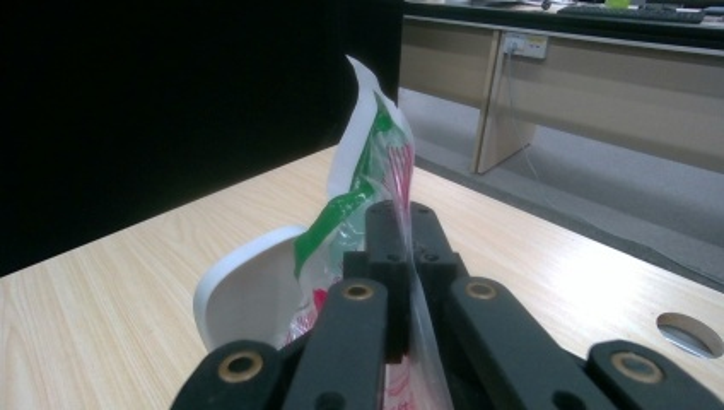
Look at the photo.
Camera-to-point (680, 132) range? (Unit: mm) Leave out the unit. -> 1341
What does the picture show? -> A black gripper is pinching a clear plastic wrapper with green and pink markings over a light wooden table.
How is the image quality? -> Slightly soft and grainy, with glare on the table.
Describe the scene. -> A dark gripper holds a crinkled clear plastic wrapper with green and pink printing and white parts above a light wood-grain table. A curved white piece sits just to the left of the gripper. Behind are a black panel or covering on the left and another desk with a keyboard and a wall-style socket on the right.
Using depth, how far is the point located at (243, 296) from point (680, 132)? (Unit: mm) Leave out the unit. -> 1714
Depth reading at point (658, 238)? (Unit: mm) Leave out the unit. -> 1551
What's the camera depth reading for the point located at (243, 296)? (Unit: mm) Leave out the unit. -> 172
